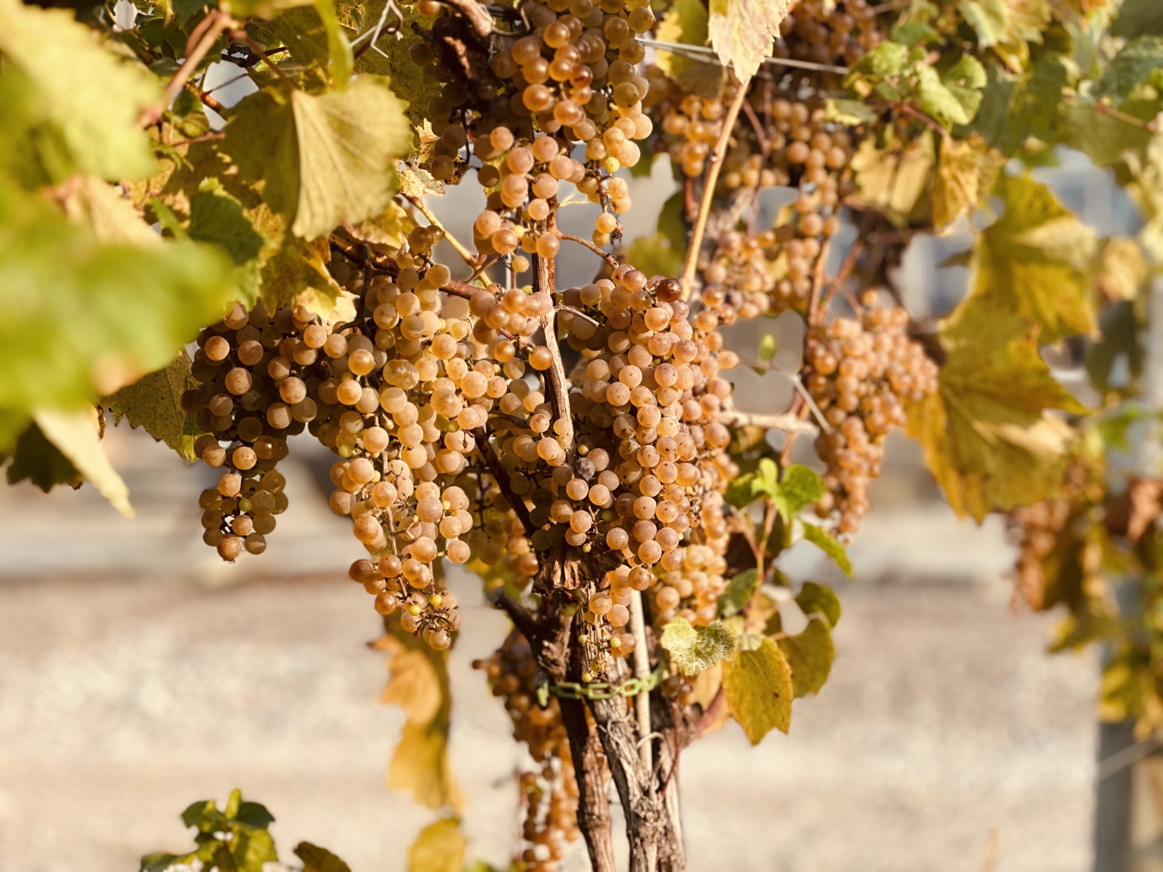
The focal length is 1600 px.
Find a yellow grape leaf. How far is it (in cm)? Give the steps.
Position in the image: (992, 414)
Opposite edges: (983, 298), (999, 509)
Span in the image = √((999 − 983)² + (509 − 298)²) = 212 px
Actual span ≈ 13.3 cm
Depth = focal length × actual span ÷ span in the image = 1600 × 13.3 ÷ 212 = 100.4 cm
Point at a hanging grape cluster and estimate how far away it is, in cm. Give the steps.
Position in the image: (863, 398)
Opposite edges: (840, 530), (877, 293)
Span in the image = √((877 − 840)² + (530 − 293)²) = 240 px
Actual span ≈ 13.7 cm
Depth = focal length × actual span ÷ span in the image = 1600 × 13.7 ÷ 240 = 91.3 cm
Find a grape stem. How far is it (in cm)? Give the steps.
Position in the image: (553, 344)
Opposite edges: (549, 203), (567, 461)
Span in the image = √((567 − 549)² + (461 − 203)²) = 259 px
Actual span ≈ 11.1 cm
Depth = focal length × actual span ÷ span in the image = 1600 × 11.1 ÷ 259 = 68.6 cm
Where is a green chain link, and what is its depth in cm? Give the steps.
Position in the image: (598, 688)
Opposite edges: (538, 696), (661, 682)
Span in the image = √((661 − 538)² + (696 − 682)²) = 124 px
Actual span ≈ 5.9 cm
Depth = focal length × actual span ÷ span in the image = 1600 × 5.9 ÷ 124 = 76.1 cm
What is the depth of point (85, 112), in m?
0.530
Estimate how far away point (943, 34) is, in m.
0.952
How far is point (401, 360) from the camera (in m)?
0.669
